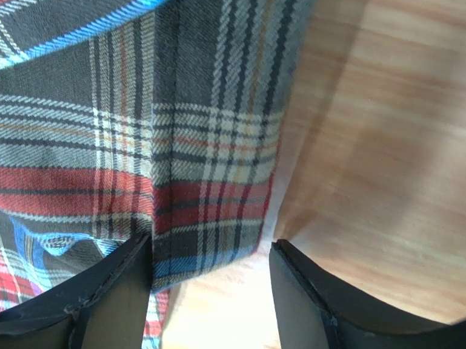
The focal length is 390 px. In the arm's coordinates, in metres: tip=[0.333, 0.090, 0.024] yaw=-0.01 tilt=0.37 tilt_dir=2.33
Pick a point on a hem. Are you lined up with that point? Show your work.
Hem: pixel (213, 228)
Where the gripper would land: (211, 244)
Offset right in the image ≈ 0.002 m
Offset up in the image ≈ 0.010 m
Image right, in the arm's axes = (cos(yaw), sin(yaw)) = (cos(-0.01), sin(-0.01)) = (1.000, -0.010)
Image up, in the arm's axes = (-sin(yaw), cos(yaw)) = (0.010, 1.000)
Move = offset right * image right + offset up * image up = 0.002 * (1.000, -0.010) + 0.010 * (0.010, 1.000) = (0.002, 0.010) m
New position = tip + move = (0.333, 0.090) + (0.002, 0.010) = (0.335, 0.100) m
Length of the move = sqrt(0.002^2 + 0.010^2) = 0.010 m
Lined up (within 0.02 m)? 0.010 < 0.02, so yes
